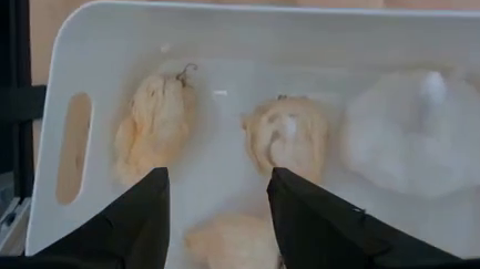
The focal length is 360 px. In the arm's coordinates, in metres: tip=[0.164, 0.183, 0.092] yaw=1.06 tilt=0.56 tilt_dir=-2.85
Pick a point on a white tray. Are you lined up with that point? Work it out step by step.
White tray: at (297, 41)
Where the gripper would land: (274, 161)
Gap right in the picture ~ 0.008 m
Gap up in the picture ~ 0.064 m
Picture right, in the arm's axes = (cos(yaw), sin(yaw)) = (cos(1.06), sin(1.06)) = (0.489, 0.872)
Picture up, in the arm's axes = (-sin(yaw), cos(yaw)) = (-0.872, 0.489)
Move = gap right * picture right + gap up * picture up = 0.008 * (0.489, 0.872) + 0.064 * (-0.872, 0.489) = (-0.052, 0.038) m
Goal = tip + move = (0.164, 0.183) + (-0.052, 0.038) = (0.112, 0.221) m
Length of the move = sqrt((-0.052)**2 + 0.038**2) = 0.064 m
Lined up (within 0.02 m)? 0.064 >= 0.02, so no
